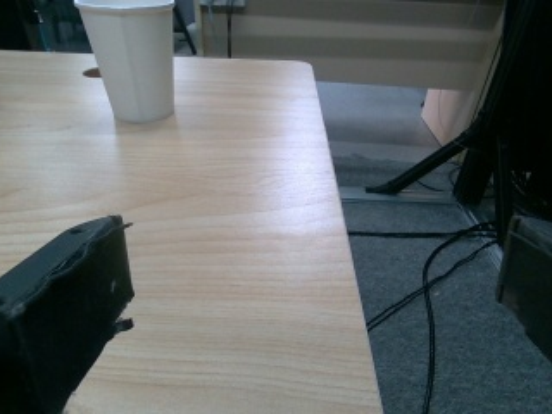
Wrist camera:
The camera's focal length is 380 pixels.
- The spot at (290, 299) further away than the spot at (42, 226)?
= No.
- How far are the spot at (221, 40) and the spot at (42, 226) from each other (cm)? Leave out the unit.
= 145.1
- Tell me how far it is between the spot at (52, 204) and the spot at (290, 299). [cm] Leave out the unit.
= 15.4
- What depth would a depth sensor at the camera report for the spot at (52, 204) (cm)? Leave out the unit.
= 22.2
- How far does the spot at (406, 66) lie from the point of view of this shot (cm)? Leave out the unit.
= 152.4
- Judging from the image, how far is the spot at (166, 275) from the spot at (406, 66) (cm)? Leave out the unit.
= 158.9
